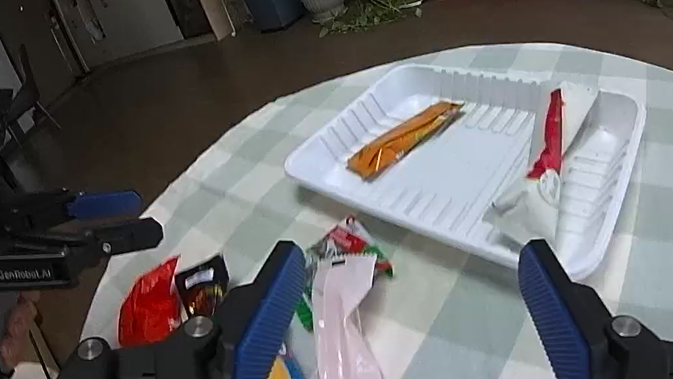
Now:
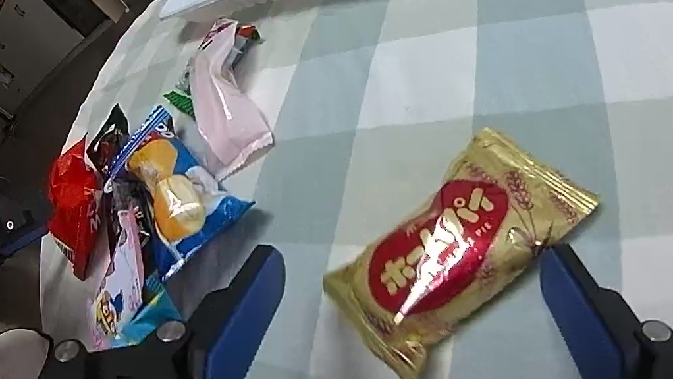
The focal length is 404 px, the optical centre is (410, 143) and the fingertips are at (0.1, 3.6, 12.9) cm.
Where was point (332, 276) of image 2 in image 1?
out of view
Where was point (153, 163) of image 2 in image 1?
out of view
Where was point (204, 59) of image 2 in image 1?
[335, 290]
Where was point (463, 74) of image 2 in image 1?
out of view
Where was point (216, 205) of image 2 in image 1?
out of view
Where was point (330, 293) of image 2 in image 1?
out of view
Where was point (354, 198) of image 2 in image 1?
out of view
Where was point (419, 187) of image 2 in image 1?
out of view
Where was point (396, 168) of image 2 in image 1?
out of view
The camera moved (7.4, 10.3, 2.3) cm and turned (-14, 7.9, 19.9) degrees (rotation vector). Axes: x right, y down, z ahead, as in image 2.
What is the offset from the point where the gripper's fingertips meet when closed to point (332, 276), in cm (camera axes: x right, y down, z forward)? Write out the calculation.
In image 1: out of view, so can't triangulate
Depth by eye: about 13.5 cm
Right of the camera: about -2.7 cm
Down from the camera: about 4.7 cm
Offset = (right, down, depth) - fingertips = (-2.7, 4.7, 13.5) - (0.1, 3.6, 12.9) = (-2.8, 1.1, 0.6) cm
Between the fingers? maybe
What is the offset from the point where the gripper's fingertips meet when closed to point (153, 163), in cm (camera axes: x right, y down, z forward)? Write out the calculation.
In image 1: out of view, so can't triangulate
Depth by eye: about 18.0 cm
Right of the camera: about -13.4 cm
Down from the camera: about 1.1 cm
Offset = (right, down, depth) - fingertips = (-13.4, 1.1, 18.0) - (0.1, 3.6, 12.9) = (-13.5, -2.5, 5.1) cm
Between the fingers? no
